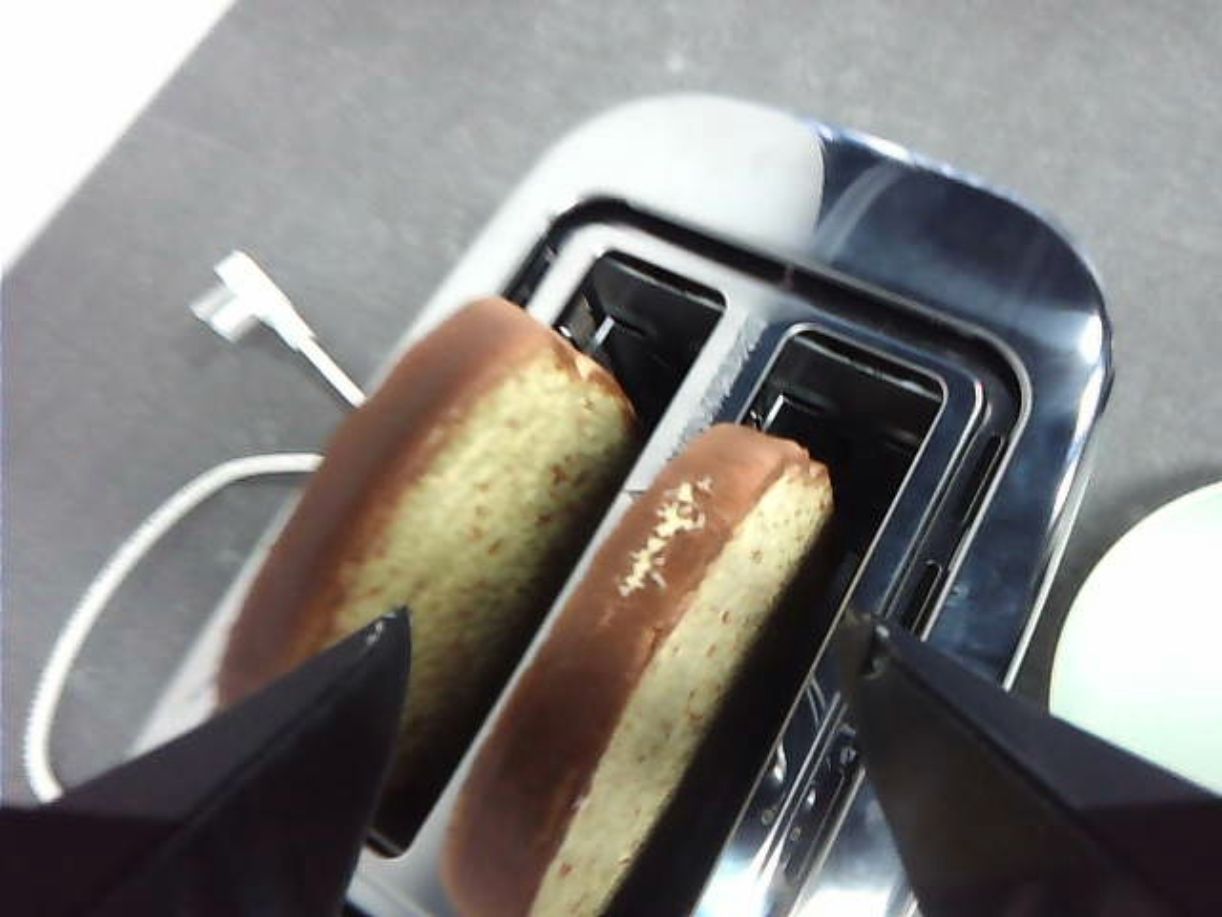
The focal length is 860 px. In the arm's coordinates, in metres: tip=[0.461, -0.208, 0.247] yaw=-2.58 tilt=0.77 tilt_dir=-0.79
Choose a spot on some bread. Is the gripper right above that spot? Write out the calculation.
Bread: at (600, 726)
Where the gripper would land: (627, 637)
Gap right in the image ≈ -0.004 m
Gap up in the image ≈ -0.013 m
Image right, in the arm's axes = (cos(yaw), sin(yaw)) = (cos(-2.58), sin(-2.58)) = (-0.846, -0.533)
Image up, in the arm's axes = (-sin(yaw), cos(yaw)) = (0.533, -0.846)
Move = gap right × image right + gap up × image up = -0.004 × (-0.846, -0.533) + (-0.013) × (0.533, -0.846) = (-0.004, 0.013) m
New position = tip + move = (0.461, -0.208) + (-0.004, 0.013) = (0.457, -0.195) m
Length of the move = √((-0.004)² + 0.013²) = 0.014 m
Lined up (within 0.02 m)? 0.014 < 0.02, so yes
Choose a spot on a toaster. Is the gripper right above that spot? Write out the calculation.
Toaster: at (778, 272)
Where the gripper would land: (627, 637)
Gap right in the image ≈ 0.027 m
Gap up in the image ≈ 0.095 m
Image right, in the arm's axes = (cos(yaw), sin(yaw)) = (cos(-2.58), sin(-2.58)) = (-0.846, -0.533)
Image up, in the arm's axes = (-sin(yaw), cos(yaw)) = (0.533, -0.846)
Move = gap right × image right + gap up × image up = 0.027 × (-0.846, -0.533) + 0.095 × (0.533, -0.846) = (0.028, -0.095) m
New position = tip + move = (0.461, -0.208) + (0.028, -0.095) = (0.489, -0.303) m
Length of the move = √(0.028² + (-0.095)²) = 0.099 m
Lined up (within 0.02 m)? 0.099 ≥ 0.02, so no
